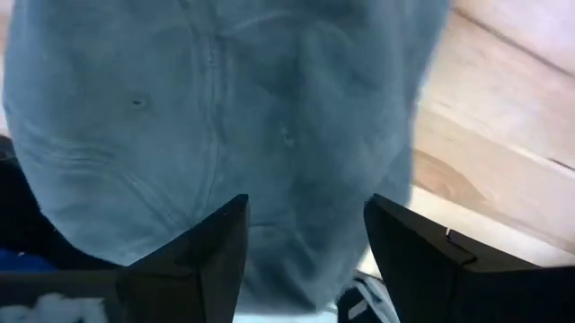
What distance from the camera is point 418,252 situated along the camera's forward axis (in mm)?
74

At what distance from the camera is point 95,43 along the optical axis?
100mm

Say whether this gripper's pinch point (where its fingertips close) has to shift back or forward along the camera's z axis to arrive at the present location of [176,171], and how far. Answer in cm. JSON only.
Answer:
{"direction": "forward", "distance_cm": 2.3}

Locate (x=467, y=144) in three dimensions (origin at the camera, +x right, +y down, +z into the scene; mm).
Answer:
(94, -8, 150)

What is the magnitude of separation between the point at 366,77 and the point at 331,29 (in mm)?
21

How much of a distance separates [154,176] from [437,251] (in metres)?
0.114

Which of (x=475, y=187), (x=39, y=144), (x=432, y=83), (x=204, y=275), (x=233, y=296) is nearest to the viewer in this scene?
(x=204, y=275)

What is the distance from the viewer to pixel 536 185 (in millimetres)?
160

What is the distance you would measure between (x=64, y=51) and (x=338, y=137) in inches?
3.92

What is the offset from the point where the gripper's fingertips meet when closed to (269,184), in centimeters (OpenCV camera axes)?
(-1.8, -0.8, 2.1)

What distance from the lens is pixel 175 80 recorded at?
11.7 cm

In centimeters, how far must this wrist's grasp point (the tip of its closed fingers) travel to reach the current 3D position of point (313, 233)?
1.9

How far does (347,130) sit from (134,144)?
0.089 m

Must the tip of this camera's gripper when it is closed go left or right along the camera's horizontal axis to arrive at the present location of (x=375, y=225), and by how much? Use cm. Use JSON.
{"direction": "right", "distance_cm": 2.0}

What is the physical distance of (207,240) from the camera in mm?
70

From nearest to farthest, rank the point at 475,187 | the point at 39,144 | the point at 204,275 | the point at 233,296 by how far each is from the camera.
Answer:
the point at 204,275 < the point at 233,296 < the point at 39,144 < the point at 475,187

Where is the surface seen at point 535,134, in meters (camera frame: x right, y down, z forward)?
(0.121, -0.012, 0.141)

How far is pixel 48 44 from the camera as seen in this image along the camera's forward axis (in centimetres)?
9.4

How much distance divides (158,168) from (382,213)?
96mm

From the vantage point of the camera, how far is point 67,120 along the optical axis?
0.108m

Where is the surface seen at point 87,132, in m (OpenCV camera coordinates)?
(-0.078, -0.011, 0.114)

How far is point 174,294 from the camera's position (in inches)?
1.86

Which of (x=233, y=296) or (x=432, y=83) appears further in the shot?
(x=432, y=83)

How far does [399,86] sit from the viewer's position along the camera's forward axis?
11.3 centimetres

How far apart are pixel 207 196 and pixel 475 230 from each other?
0.172 metres

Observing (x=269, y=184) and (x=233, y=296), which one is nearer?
(x=233, y=296)

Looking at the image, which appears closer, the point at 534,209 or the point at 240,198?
the point at 240,198
